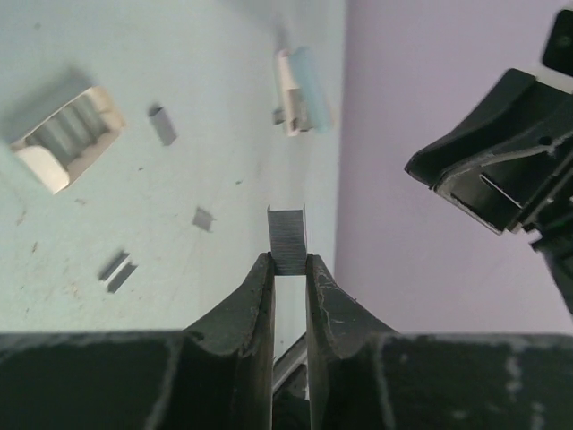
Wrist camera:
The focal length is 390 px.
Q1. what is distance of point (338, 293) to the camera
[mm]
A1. About 101 mm from the camera.

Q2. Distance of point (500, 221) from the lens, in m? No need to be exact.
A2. Somewhere near 0.25 m.

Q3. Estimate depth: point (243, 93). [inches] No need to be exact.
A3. About 16 in.

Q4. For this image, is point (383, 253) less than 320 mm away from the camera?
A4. No.

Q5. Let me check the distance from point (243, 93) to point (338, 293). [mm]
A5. approx 339 mm

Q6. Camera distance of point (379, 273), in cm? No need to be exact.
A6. That's 78 cm.

